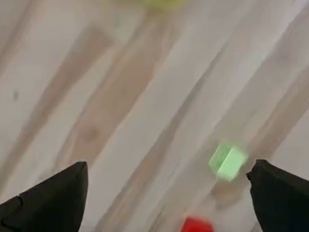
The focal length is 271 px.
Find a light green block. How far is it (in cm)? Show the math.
Pixel: (228, 159)
Edge pixels: (217, 176), (236, 147)
Size in the image = √((236 − 217)² + (176 − 147)²) = 35 px
Real size ≈ 3.8 cm
Distance from the camera = focal length × real size ÷ size in the image = 271 × 3.8 ÷ 35 = 29.4 cm
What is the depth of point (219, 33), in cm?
28.4
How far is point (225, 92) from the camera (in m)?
0.298
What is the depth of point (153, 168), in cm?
31.3
